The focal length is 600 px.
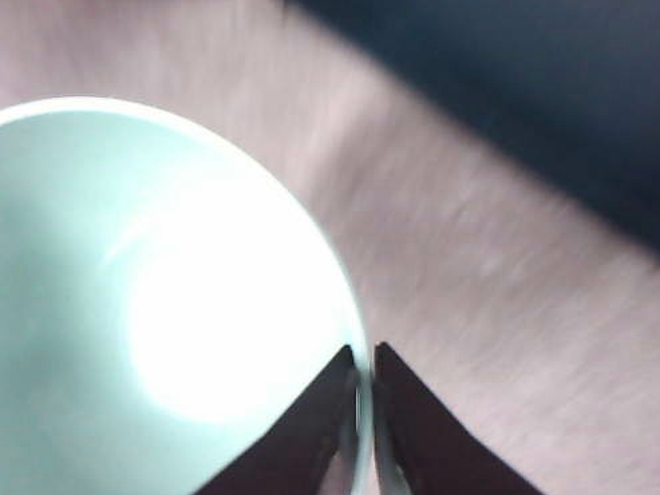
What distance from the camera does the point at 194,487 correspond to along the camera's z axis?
154 millimetres

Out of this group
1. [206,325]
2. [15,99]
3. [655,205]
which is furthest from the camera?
[15,99]

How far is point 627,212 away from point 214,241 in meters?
0.163

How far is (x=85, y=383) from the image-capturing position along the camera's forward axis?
160 mm

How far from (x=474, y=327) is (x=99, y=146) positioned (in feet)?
0.548

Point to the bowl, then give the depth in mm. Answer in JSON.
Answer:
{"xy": [123, 328], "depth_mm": 163}

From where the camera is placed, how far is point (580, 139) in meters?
0.234

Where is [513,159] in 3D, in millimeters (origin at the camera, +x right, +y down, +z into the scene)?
(74, -35, 239)

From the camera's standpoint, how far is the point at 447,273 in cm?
24.8

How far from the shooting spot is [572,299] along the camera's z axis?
238mm

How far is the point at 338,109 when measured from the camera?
0.851ft

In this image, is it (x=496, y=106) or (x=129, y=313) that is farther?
(x=496, y=106)

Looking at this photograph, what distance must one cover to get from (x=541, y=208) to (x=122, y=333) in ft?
0.539

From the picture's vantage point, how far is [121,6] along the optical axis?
28.3 cm

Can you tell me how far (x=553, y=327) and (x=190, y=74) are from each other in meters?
0.191

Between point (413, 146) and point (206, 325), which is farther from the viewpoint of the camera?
point (413, 146)

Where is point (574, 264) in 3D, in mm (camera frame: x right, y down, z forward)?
(98, 7, 237)

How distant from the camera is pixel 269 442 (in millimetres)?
86
